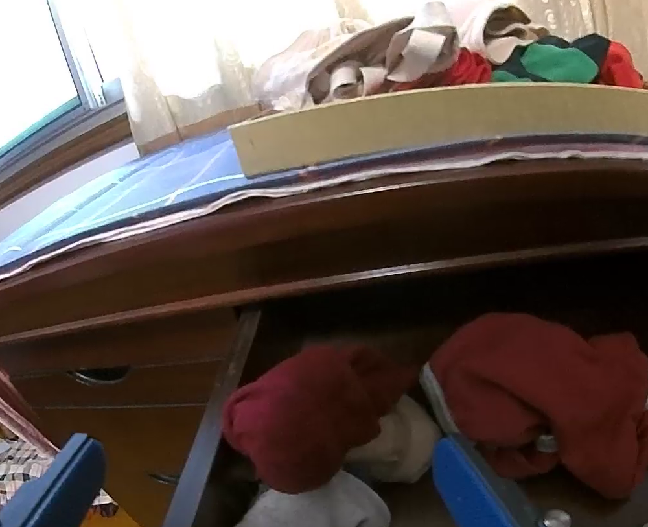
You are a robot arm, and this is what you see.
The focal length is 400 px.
Is the spot at column 234, row 77 nearer the camera than the spot at column 348, row 442 is? True or false?
=> false
The spot at column 142, row 410 vs the spot at column 197, row 339, which is nearer the lens?
=> Pretty sure it's the spot at column 197, row 339.
How far back from the lens is the spot at column 233, row 497? Give it in cm.
=> 14.3 centimeters.
the spot at column 531, row 222 further from lens than the spot at column 164, row 419
True or false?
=> false
What is the true 3D distance from the spot at column 348, row 442 to the spot at column 234, row 77? Give it in cm.
=> I'd say 68.8 centimeters.
Please estimate how far the spot at column 531, row 222 lies from the spot at column 164, row 419. Give it in cm.
=> Roughly 32.1 centimeters in a straight line.
